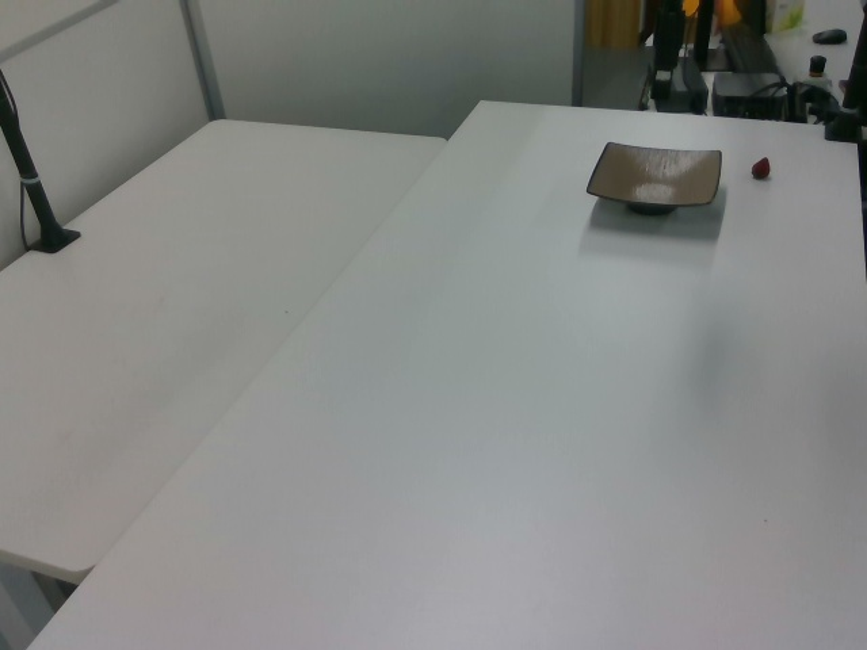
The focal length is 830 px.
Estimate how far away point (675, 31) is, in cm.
95.7
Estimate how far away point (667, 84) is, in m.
1.002
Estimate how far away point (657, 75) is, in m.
0.999
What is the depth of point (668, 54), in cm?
107.8
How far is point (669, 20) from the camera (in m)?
0.954
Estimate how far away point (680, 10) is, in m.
0.974
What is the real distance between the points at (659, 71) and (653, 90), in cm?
2.7
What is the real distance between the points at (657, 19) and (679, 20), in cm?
5.5
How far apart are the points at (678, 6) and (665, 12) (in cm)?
1.5
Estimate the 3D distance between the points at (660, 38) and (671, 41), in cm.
1.3
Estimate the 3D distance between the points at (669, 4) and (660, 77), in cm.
8.3
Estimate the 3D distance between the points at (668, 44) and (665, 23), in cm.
2.3
